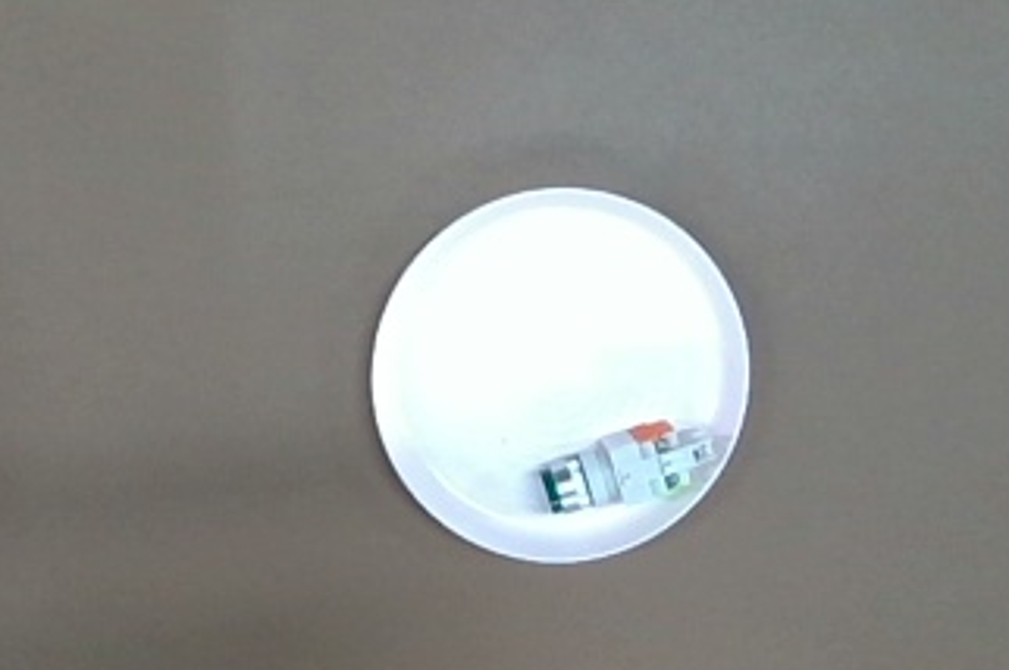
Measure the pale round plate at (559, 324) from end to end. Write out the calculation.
True size ≈ 18.2 cm
Edge pixels: (374, 375), (747, 375)
Size in the image = 747 − 374 = 373 px
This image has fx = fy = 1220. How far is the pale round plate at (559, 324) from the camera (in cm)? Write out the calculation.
Distance from the camera = focal length × true size / size in the image = 1220 × 18.2 / 373 = 59.5 cm
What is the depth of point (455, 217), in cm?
59.9
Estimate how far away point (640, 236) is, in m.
0.585
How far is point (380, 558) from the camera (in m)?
0.631
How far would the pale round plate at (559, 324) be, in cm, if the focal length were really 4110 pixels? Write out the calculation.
Distance from the camera = focal length × true size / size in the image = 4110 × 18.2 / 373 = 200.5 cm
